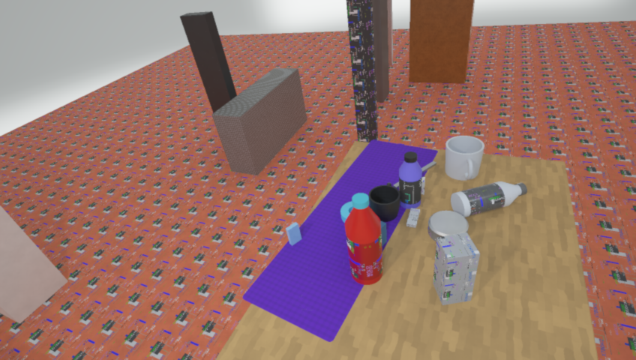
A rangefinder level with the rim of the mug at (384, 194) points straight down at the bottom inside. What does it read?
5.8 cm
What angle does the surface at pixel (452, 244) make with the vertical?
90°
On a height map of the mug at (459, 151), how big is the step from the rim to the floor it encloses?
8.2 cm
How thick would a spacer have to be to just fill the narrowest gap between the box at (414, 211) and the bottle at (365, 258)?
13.0 cm
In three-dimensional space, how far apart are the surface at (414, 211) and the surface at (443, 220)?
8.6 cm
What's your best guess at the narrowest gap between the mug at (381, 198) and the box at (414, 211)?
2.6 cm
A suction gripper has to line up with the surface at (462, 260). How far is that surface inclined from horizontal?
89°
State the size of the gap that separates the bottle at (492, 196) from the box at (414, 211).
7.6 cm
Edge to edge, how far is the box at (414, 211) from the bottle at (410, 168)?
0.6 cm
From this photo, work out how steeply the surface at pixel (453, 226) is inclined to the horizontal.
0°
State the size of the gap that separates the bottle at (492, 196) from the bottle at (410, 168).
7.0 cm
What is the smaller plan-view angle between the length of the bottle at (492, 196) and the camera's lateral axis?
12°
